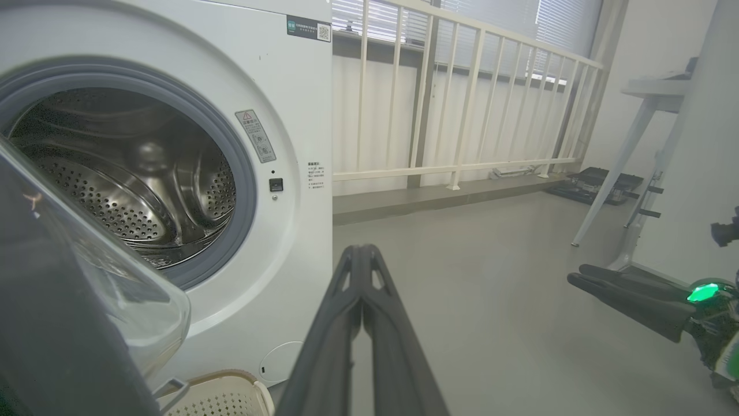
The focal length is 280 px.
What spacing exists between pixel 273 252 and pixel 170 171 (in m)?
0.35

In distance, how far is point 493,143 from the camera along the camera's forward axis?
1.76 meters

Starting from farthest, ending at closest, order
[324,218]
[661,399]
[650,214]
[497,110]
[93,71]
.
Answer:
[497,110]
[650,214]
[661,399]
[324,218]
[93,71]

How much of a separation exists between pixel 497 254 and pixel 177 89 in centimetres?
120.3

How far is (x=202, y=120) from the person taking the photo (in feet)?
1.23

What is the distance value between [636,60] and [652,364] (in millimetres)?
2021

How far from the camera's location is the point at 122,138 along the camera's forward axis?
0.57 m

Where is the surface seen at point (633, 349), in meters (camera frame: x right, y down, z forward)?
(0.734, 0.408, 0.761)

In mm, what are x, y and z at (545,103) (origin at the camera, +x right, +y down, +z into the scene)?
(1157, -638, 1847)

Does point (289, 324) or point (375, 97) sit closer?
point (289, 324)

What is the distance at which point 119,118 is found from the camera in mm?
544

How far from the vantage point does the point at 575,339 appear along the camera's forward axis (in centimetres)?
79.0

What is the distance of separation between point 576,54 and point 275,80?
210.9 cm

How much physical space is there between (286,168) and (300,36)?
19.0 cm

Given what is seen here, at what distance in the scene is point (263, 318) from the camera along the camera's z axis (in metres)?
0.52

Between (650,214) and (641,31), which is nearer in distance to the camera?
(650,214)

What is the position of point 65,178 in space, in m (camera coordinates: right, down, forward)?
(-0.588, -0.047, 0.538)

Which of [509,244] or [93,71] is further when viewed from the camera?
[509,244]

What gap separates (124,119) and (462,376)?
2.982 ft

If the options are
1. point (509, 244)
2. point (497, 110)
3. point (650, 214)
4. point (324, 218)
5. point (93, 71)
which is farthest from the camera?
point (497, 110)

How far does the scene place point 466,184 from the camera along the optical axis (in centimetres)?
181.8

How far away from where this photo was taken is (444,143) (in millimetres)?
1613

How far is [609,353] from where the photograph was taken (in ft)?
2.46
